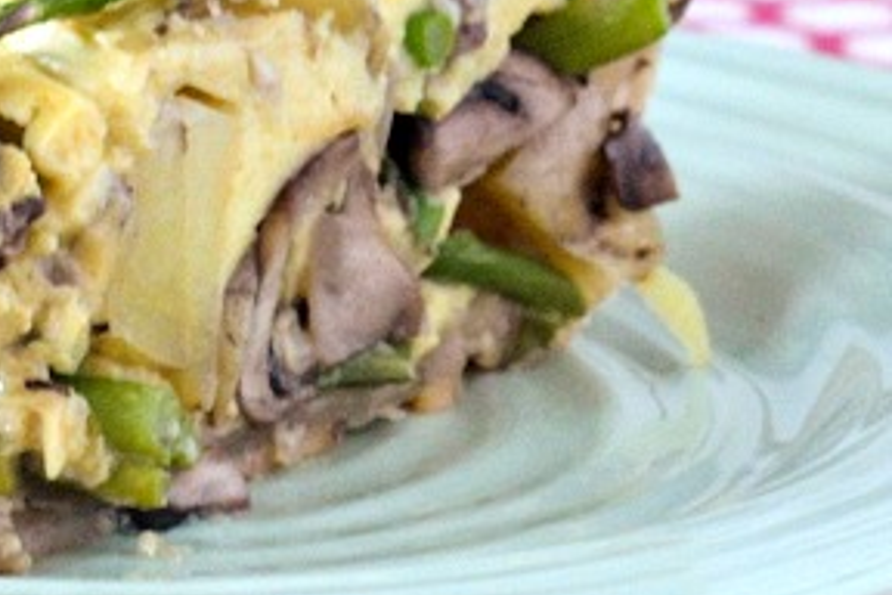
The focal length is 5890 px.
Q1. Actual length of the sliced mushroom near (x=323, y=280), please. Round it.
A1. 3 cm

